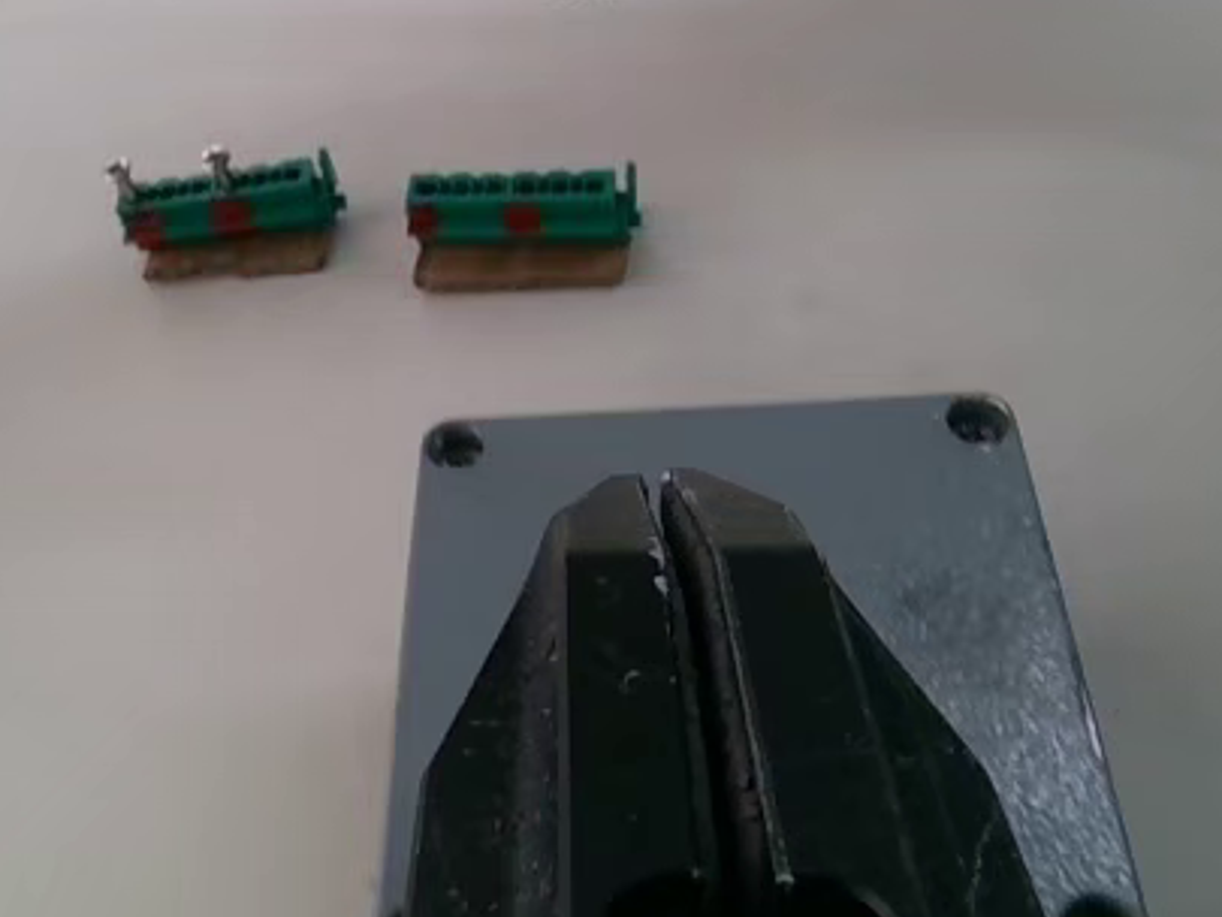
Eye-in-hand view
How long is the small green terminal-block circuit board at 496,230 in actual size (cm)? -> 4.3 centimeters
Compute the depth of the small green terminal-block circuit board at 496,230 in camera coordinates. Report lengths in cm. -> 22.6 centimeters
I need the width of the small green terminal-block circuit board at 496,230. Report lengths in cm. -> 2.1 centimeters
